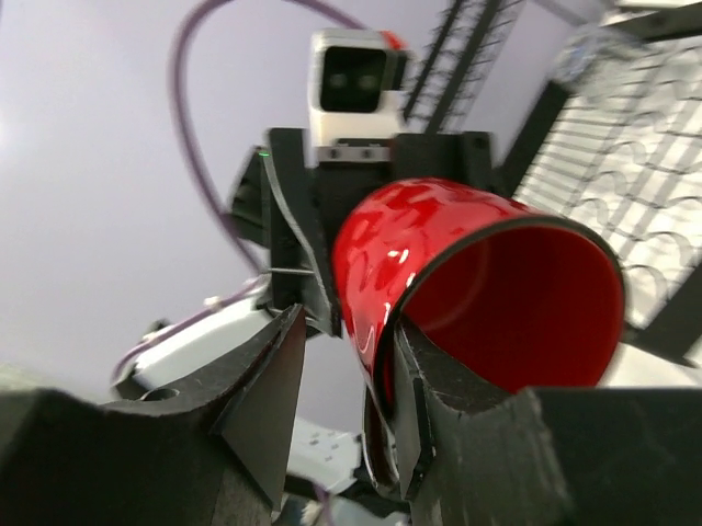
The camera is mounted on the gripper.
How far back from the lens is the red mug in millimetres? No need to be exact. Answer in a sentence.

It's roughly 180 mm from the lens.

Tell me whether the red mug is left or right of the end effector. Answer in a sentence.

For the red mug, it's right.

